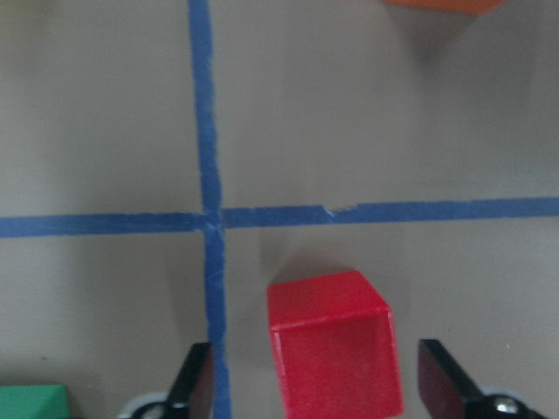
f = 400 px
1. How far from the tips of my gripper is the red block at x=333, y=338 in centimetres?
1.1 cm
